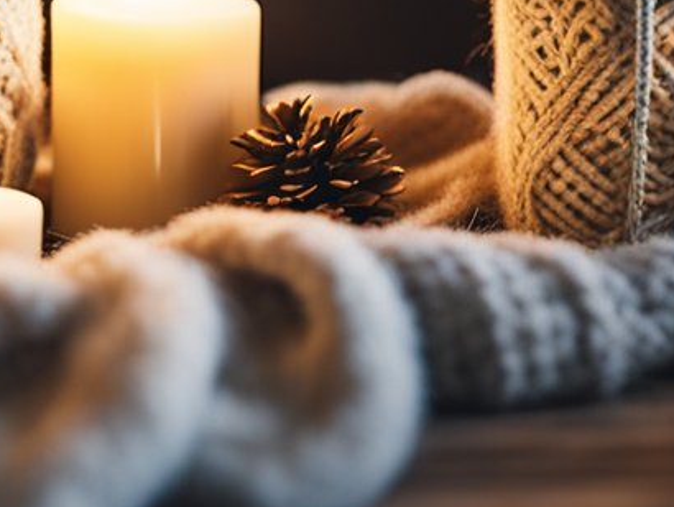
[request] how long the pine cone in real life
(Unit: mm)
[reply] Around 47 millimeters
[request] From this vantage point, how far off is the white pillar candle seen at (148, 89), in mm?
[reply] Around 895 millimeters
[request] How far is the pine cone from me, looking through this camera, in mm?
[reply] Around 884 millimeters
